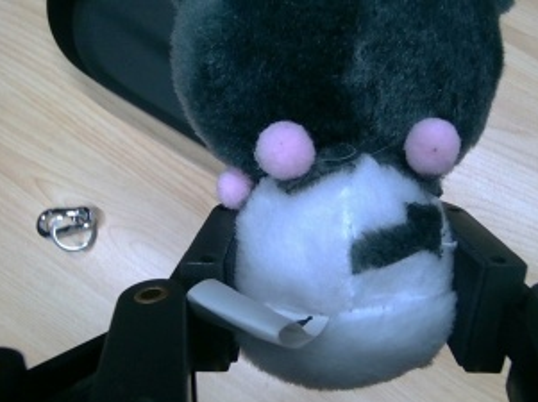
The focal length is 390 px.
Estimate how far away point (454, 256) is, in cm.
8.5
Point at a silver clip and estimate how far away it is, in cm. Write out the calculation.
Location: (63, 222)
Edges: (38, 229), (95, 229)
Span in pixels = 95 - 38 = 57 px
Real span ≈ 4.4 cm
Distance = focal length × real span / span in pixels = 390 × 4.4 / 57 = 30.1 cm
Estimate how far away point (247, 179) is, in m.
0.089
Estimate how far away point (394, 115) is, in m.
0.075
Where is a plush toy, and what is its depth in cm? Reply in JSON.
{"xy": [336, 92], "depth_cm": 7.3}
